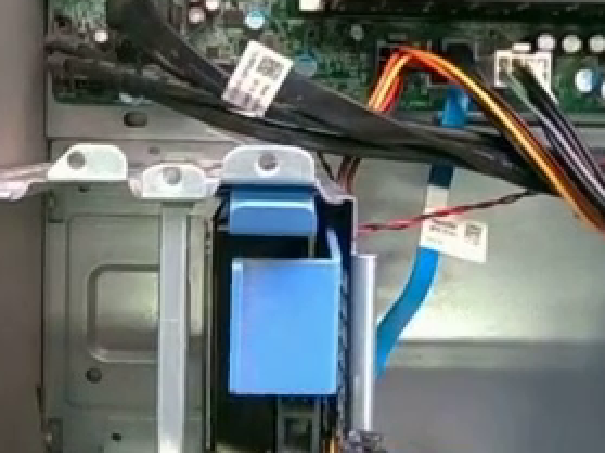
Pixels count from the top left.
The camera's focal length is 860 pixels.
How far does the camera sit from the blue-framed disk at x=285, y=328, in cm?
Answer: ~16.6 cm
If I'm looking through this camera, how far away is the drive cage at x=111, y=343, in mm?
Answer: ~320 mm
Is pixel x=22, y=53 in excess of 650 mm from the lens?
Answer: No
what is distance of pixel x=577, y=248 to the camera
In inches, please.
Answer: ~12.9 in
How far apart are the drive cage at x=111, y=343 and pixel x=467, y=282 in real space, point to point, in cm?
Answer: ~13.4 cm
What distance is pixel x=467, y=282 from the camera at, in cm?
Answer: ~32.9 cm
